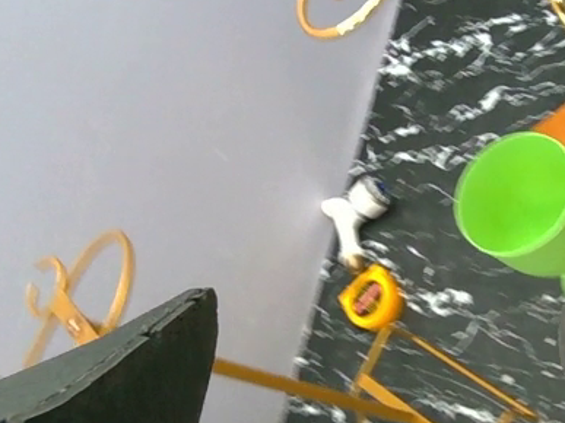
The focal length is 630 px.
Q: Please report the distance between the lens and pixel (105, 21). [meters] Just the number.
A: 0.586
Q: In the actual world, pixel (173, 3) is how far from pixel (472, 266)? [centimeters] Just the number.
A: 37.6
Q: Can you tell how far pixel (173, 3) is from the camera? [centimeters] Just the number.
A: 62.7
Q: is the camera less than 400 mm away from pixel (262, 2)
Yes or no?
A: No
